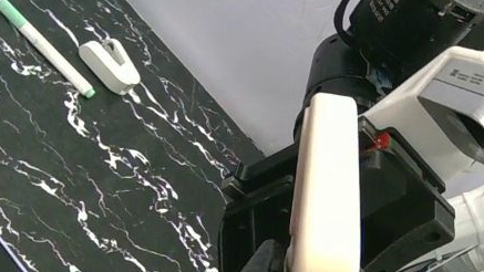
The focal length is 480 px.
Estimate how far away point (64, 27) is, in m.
0.543
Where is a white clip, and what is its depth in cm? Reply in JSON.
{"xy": [103, 55], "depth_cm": 54.1}
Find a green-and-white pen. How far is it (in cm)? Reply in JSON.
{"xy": [4, 7], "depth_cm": 47.5}
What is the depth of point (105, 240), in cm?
46.1
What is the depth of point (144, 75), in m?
0.622
